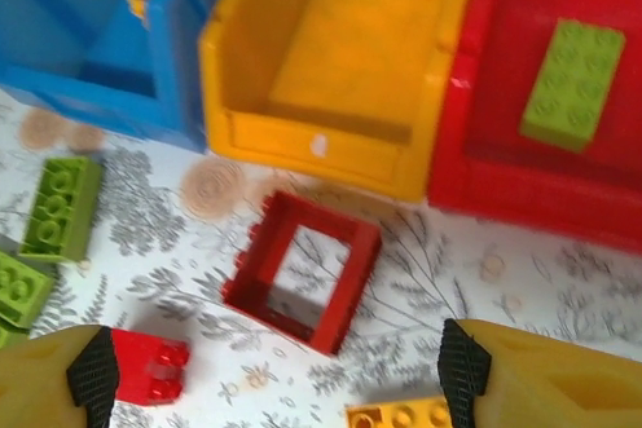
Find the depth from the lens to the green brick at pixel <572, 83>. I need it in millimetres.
253 millimetres
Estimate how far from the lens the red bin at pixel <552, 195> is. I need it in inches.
8.5 inches
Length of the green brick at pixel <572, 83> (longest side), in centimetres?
6.7 centimetres
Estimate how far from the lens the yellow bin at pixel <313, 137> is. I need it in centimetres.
25.6 centimetres
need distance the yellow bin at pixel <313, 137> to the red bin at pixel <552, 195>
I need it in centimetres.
11.0 centimetres
